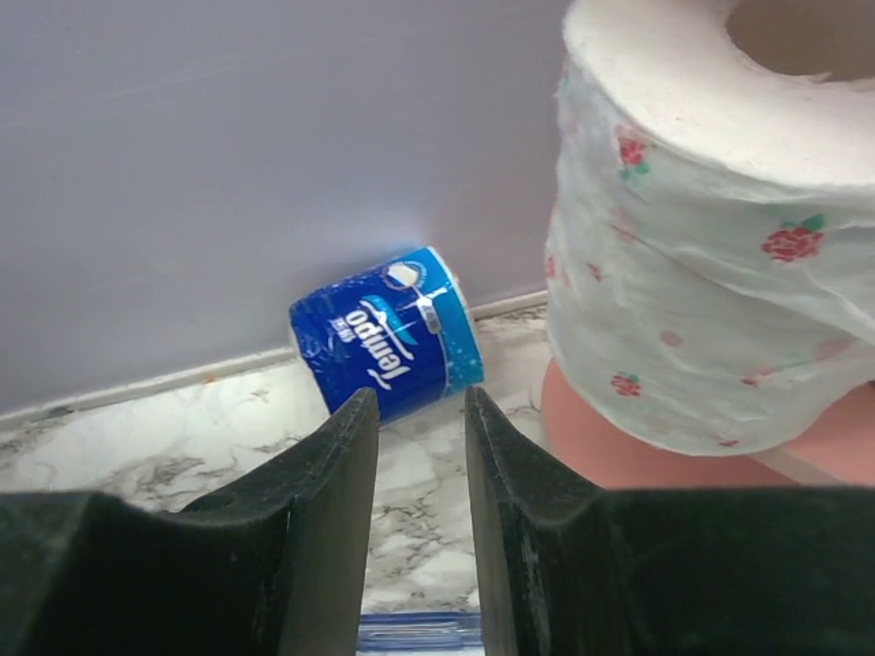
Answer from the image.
> In the real world, how wide is the blue roll at pixel (390, 328)? Answer in millimeters. Just the number.
106
> How far off is the white roll at pixel (712, 239) from whoever took this picture? Answer in millimeters. Just the number.
106
